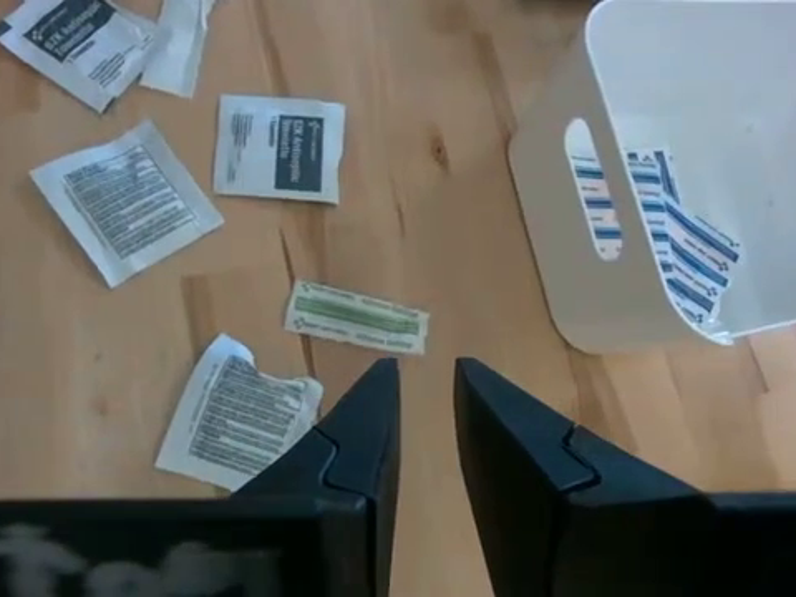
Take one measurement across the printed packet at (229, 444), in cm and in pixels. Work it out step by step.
Real span ≈ 4.6 cm
Edges: (210, 483), (265, 373)
Apparent span = √((265 - 210)² + (483 - 373)²) = 123 px
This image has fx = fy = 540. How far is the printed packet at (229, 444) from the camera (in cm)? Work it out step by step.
Depth = focal length · real span / apparent span = 540 · 4.6 / 123 = 20.2 cm
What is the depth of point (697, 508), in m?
0.04
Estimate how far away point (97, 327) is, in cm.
20.8
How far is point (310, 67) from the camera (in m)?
0.26
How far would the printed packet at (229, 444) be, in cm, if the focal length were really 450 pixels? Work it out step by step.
Depth = focal length · real span / apparent span = 450 · 4.6 / 123 = 16.8 cm
